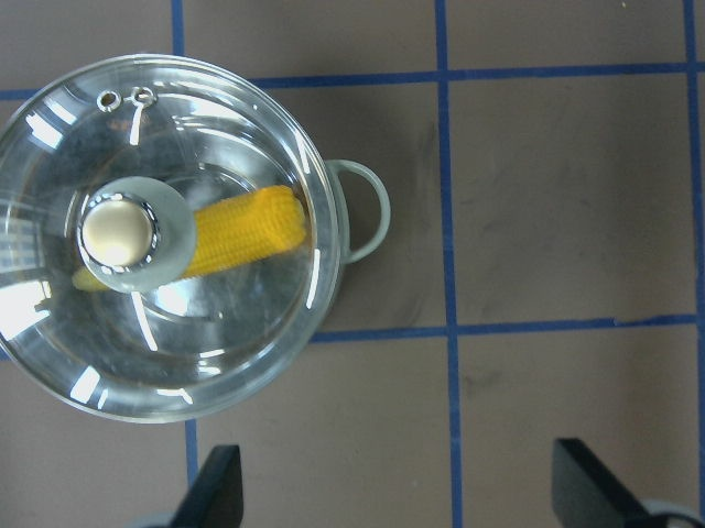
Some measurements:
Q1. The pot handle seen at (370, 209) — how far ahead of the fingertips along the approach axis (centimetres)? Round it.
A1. That'd be 30 centimetres.

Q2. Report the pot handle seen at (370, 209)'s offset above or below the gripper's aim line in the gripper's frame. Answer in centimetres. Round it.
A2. Move 8 centimetres up.

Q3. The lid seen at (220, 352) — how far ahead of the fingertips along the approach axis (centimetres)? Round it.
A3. That'd be 24 centimetres.

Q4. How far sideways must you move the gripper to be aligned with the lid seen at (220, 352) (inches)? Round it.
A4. That's 5 inches left.

